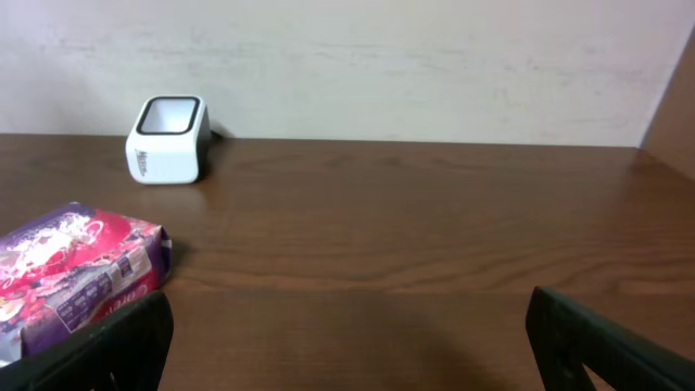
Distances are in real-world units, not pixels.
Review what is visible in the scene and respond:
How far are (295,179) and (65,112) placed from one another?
42.5 centimetres

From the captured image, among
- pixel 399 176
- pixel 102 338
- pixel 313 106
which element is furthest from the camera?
pixel 313 106

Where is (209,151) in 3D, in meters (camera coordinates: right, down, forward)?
(-0.218, -0.068, 0.566)

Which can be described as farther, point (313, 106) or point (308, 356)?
point (313, 106)

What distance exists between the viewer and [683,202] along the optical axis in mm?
482

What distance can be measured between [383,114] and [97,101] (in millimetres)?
477

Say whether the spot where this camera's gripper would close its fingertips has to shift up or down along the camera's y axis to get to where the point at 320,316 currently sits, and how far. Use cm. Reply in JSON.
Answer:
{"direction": "down", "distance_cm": 6.8}

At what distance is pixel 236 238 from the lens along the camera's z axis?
38.0 cm

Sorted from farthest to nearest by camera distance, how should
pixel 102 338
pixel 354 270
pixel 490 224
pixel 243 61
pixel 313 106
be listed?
pixel 313 106 > pixel 243 61 > pixel 490 224 > pixel 354 270 > pixel 102 338

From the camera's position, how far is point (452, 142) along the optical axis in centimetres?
62.9

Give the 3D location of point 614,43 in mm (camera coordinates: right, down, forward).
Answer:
(433, -241, 560)

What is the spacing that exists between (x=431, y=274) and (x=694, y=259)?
0.30 meters

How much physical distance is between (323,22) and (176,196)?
0.33 metres

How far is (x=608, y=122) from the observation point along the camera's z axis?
62.7 cm

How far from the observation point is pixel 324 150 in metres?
0.58

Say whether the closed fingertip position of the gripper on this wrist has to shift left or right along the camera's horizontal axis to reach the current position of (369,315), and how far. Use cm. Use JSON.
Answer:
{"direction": "right", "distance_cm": 2.2}

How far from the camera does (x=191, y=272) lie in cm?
33.5

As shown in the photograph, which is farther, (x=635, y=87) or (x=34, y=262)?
(x=635, y=87)

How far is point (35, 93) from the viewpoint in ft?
1.86

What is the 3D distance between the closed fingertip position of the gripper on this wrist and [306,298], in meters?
0.23

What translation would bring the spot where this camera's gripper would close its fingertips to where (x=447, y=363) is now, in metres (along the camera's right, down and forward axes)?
(0.078, 0.092, 0.168)

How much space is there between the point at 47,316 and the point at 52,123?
0.52m

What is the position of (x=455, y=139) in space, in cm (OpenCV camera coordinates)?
(20.0, -9.8, 63.2)

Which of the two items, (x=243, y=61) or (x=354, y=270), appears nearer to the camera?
(x=354, y=270)

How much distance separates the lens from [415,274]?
34.3cm

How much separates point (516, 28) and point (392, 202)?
34.9 cm

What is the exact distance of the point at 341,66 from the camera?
1.841 ft
